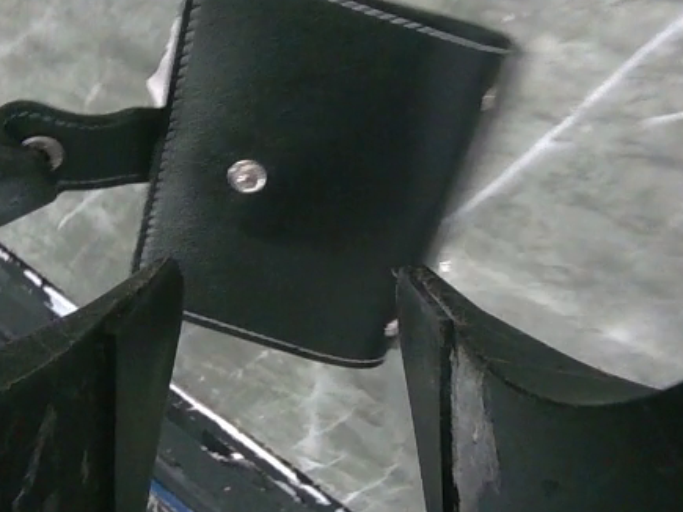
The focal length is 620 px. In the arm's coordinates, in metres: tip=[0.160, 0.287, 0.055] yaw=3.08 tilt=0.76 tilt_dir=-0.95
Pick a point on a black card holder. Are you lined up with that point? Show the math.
Black card holder: pixel (327, 101)
Spot straight below the gripper: (342, 239)
Error right in the image ≈ -0.001 m
Error up in the image ≈ 0.038 m
Image right, in the arm's axes = (cos(yaw), sin(yaw)) = (cos(3.08), sin(3.08)) = (-0.998, 0.062)
Image up, in the arm's axes = (-sin(yaw), cos(yaw)) = (-0.062, -0.998)
Move = error right * image right + error up * image up = -0.001 * (-0.998, 0.062) + 0.038 * (-0.062, -0.998) = (-0.001, -0.038) m
Goal = tip + move = (0.160, 0.287) + (-0.001, -0.038) = (0.159, 0.249) m
Length of the move = sqrt((-0.001)^2 + (-0.038)^2) = 0.038 m
Lined up (within 0.02 m)? 0.038 >= 0.02, so no
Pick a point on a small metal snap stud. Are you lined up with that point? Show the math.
Small metal snap stud: pixel (247, 178)
Spot straight below the gripper: (342, 239)
Error right in the image ≈ -0.021 m
Error up in the image ≈ 0.017 m
Image right, in the arm's axes = (cos(yaw), sin(yaw)) = (cos(3.08), sin(3.08)) = (-0.998, 0.062)
Image up, in the arm's axes = (-sin(yaw), cos(yaw)) = (-0.062, -0.998)
Move = error right * image right + error up * image up = -0.021 * (-0.998, 0.062) + 0.017 * (-0.062, -0.998) = (0.020, -0.018) m
Goal = tip + move = (0.160, 0.287) + (0.020, -0.018) = (0.180, 0.269) m
Length of the move = sqrt(0.020^2 + (-0.018)^2) = 0.027 m
Lined up (within 0.02 m)? 0.027 >= 0.02, so no
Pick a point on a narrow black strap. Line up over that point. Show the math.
Narrow black strap: pixel (93, 151)
Spot straight below the gripper: (342, 239)
Error right in the image ≈ -0.044 m
Error up in the image ≈ 0.027 m
Image right, in the arm's axes = (cos(yaw), sin(yaw)) = (cos(3.08), sin(3.08)) = (-0.998, 0.062)
Image up, in the arm's axes = (-sin(yaw), cos(yaw)) = (-0.062, -0.998)
Move = error right * image right + error up * image up = -0.044 * (-0.998, 0.062) + 0.027 * (-0.062, -0.998) = (0.042, -0.030) m
Goal = tip + move = (0.160, 0.287) + (0.042, -0.030) = (0.202, 0.257) m
Length of the move = sqrt(0.042^2 + (-0.030)^2) = 0.052 m
Lined up already (within 0.02 m)? 0.052 >= 0.02, so no
